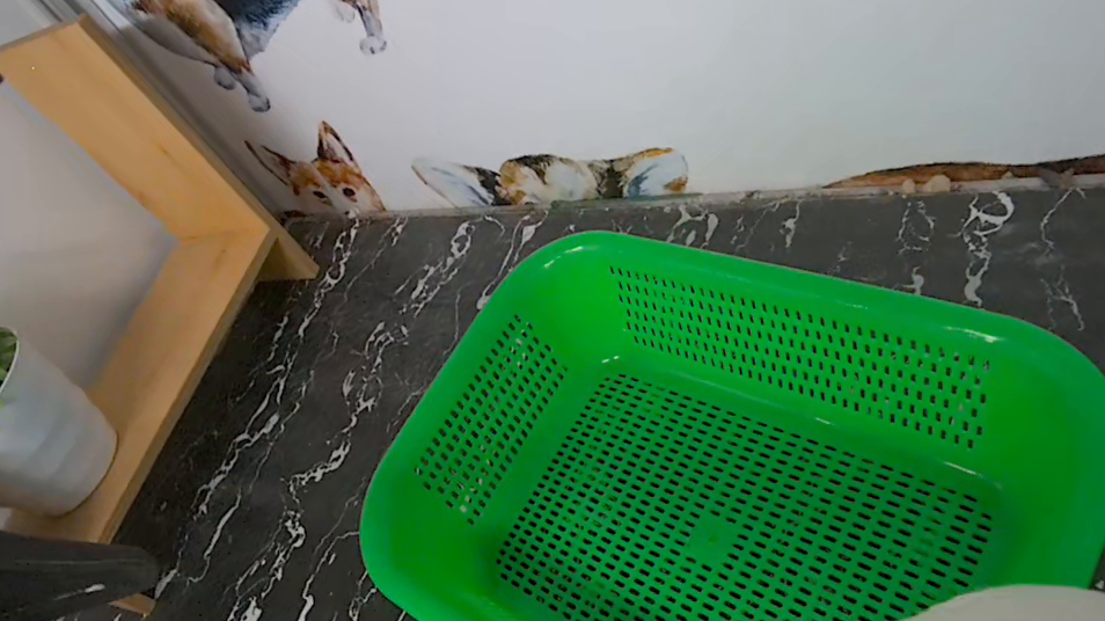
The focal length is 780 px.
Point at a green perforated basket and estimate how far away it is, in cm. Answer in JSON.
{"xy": [712, 461], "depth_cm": 52.3}
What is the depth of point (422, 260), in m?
0.78
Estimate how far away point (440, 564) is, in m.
0.53
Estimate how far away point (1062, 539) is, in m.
0.34
